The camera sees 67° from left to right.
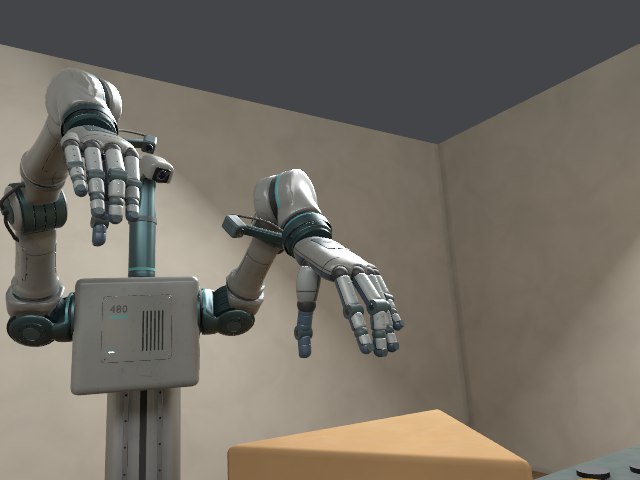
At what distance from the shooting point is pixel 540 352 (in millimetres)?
3827

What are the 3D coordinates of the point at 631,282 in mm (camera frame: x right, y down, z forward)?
(2133, 291, 3290)

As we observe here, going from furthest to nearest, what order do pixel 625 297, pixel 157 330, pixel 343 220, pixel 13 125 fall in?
pixel 343 220
pixel 625 297
pixel 13 125
pixel 157 330

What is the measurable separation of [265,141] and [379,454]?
3403mm

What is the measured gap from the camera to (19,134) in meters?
2.902

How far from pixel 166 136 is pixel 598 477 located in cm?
312.6

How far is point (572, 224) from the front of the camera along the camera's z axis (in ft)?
12.029

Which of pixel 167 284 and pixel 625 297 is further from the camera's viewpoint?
pixel 625 297

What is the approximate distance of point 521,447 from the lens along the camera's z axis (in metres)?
3.918

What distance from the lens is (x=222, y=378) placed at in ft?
10.684

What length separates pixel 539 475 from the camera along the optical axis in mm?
3686

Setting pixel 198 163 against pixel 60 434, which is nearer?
pixel 60 434

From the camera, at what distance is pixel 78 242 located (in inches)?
116.29

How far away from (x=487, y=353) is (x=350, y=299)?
13.589 ft

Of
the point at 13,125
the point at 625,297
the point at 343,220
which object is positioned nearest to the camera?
the point at 13,125

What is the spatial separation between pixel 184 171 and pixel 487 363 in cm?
302.6

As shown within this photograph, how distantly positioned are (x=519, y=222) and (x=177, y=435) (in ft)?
11.718

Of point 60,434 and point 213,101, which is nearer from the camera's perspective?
point 60,434

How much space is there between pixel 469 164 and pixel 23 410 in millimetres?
3958

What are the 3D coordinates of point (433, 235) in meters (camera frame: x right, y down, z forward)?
(1.091, -0.043, 4.617)

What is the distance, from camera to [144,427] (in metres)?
1.170

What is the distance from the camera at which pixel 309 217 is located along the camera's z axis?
0.586 m

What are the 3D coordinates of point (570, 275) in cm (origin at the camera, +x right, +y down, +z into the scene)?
(190.7, 27.0, 365.6)
